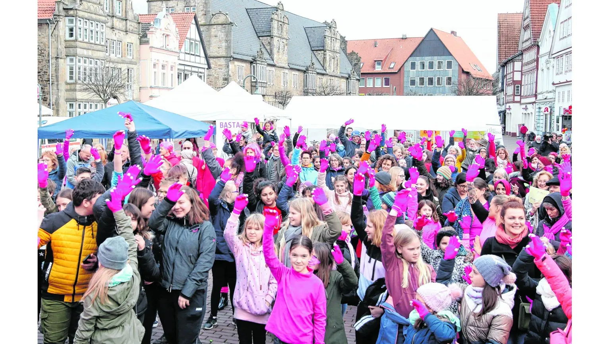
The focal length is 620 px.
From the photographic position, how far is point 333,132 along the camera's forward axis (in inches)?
1053

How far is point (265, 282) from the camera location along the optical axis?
5.32m

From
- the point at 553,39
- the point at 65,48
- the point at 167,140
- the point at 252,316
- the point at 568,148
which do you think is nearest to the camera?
the point at 252,316

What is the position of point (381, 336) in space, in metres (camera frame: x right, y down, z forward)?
(0.56, 1.21, 4.53)

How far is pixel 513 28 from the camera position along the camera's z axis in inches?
2902

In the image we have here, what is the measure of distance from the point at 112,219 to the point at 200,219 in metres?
0.97

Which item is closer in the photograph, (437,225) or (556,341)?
(556,341)

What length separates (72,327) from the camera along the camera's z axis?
16.3 ft

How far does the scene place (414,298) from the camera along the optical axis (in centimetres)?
457

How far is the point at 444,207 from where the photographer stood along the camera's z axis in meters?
7.78

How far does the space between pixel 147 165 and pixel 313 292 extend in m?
1.95

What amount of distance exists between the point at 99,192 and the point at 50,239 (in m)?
0.50

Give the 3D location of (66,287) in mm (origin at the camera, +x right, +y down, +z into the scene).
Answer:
(-1853, 899, 4771)

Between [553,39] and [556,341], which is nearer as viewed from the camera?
[556,341]

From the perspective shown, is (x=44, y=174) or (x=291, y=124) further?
(x=291, y=124)

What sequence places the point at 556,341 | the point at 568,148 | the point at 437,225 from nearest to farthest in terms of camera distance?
the point at 556,341 → the point at 437,225 → the point at 568,148

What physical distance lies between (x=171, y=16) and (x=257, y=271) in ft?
156

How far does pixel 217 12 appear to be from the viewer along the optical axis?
56579 millimetres

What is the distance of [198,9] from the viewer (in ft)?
185

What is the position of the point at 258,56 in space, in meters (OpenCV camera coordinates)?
(-4.56, -11.23, 59.80)

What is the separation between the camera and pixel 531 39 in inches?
2326

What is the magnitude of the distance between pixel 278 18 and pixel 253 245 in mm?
62162

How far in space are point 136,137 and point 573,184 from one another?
5.53 meters
